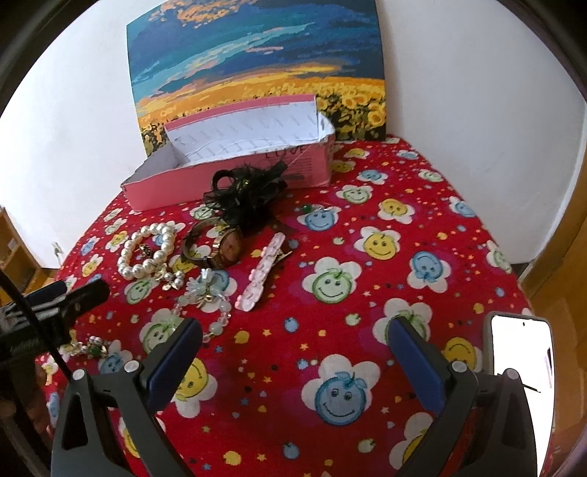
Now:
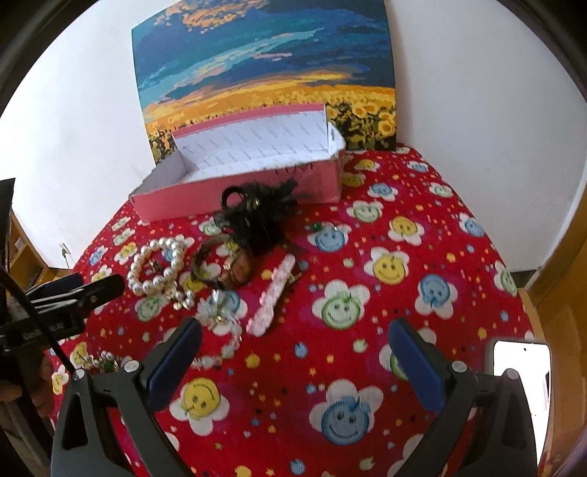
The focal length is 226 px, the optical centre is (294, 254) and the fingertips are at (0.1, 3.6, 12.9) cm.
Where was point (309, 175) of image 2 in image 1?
[299, 159]
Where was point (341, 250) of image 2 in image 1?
[331, 229]
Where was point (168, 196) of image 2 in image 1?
[159, 182]
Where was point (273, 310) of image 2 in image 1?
[263, 285]
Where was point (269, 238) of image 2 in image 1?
[259, 218]
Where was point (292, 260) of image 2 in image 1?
[282, 238]
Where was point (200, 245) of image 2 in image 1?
[190, 229]
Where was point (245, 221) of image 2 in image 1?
[235, 202]
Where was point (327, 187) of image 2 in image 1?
[316, 171]
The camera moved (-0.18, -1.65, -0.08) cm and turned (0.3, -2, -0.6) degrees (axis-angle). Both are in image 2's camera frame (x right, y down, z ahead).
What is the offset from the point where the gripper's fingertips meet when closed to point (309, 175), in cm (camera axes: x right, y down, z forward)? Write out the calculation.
In image 1: (299, 159)
Lens distortion: too large to triangulate
Estimated depth ≈ 21.6 cm
Right of the camera ≈ 1.5 cm
Down from the camera ≈ -7.9 cm
From the fingertips = (right, down, depth) − fingertips = (1.5, -7.9, 21.6) − (0.1, 3.6, 12.9) = (1.4, -11.5, 8.7) cm
Is that point where the fingertips would close? no
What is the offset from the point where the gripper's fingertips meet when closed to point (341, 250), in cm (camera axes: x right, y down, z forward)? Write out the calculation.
In image 1: (331, 229)
Lens distortion: small
Corrected for the turn = (331, 229) rotated by (-0.3, 2, 0.6) degrees = (339, 230)
Parallax in y = 230 − 250 = -20 px
Pixels from centre = 230 − 254 = -24 px
Depth = (focal length × move down − pixels from centre × move ahead) ÷ parallax = (226 × (-1.65) − (-24) × (-0.08)) ÷ (-20) = (-372.9 − 1.92) ÷ (-20) = -374.82 ÷ (-20) = 18.7 cm
Right of the camera = (x − centre x) × depth ÷ focal length = (341 − 294) × 18.7 ÷ 226 = 3.9 cm
Down from the camera = (y − centre y) × depth ÷ focal length = (250 − 254) × 18.7 ÷ 226 = -0.3 cm
From the fingertips = (right, down, depth) − fingertips = (3.9, -0.3, 18.7) − (0.1, 3.6, 12.9) = (3.8, -3.9, 5.8) cm
Is that point where the fingertips would close? no
